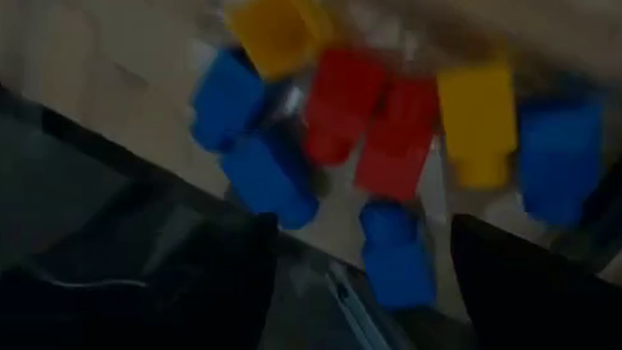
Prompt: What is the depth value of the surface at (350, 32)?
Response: Looks like 220 mm.

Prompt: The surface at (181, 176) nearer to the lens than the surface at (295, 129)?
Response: No

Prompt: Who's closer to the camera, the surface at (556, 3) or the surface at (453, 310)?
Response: I'd say the surface at (556, 3).

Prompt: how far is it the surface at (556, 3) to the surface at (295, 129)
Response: Approximately 151 mm.

